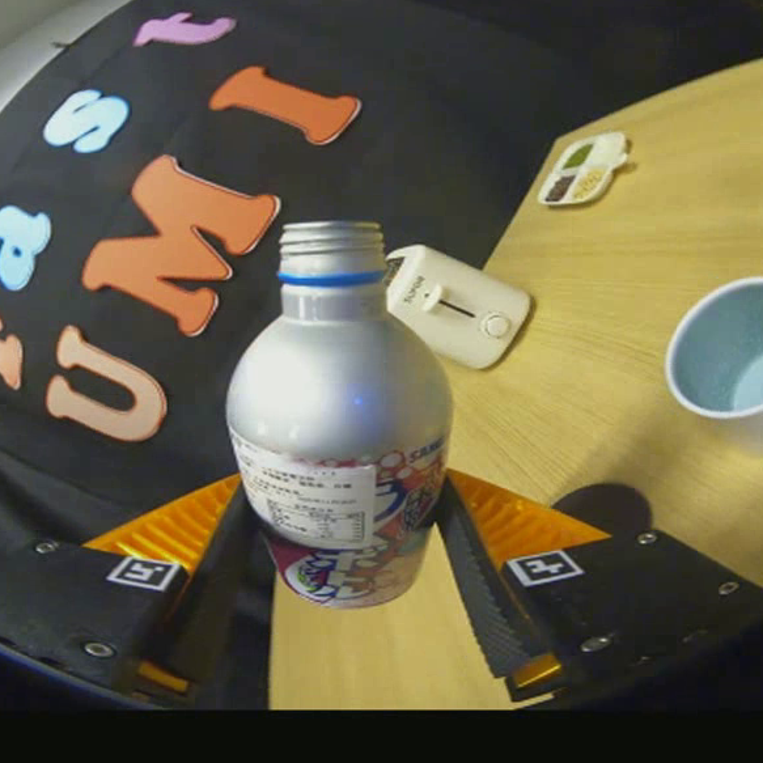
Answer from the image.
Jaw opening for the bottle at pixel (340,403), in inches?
I'd estimate 2.3 in.
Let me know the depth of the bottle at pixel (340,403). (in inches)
I'd say 3.7 in.
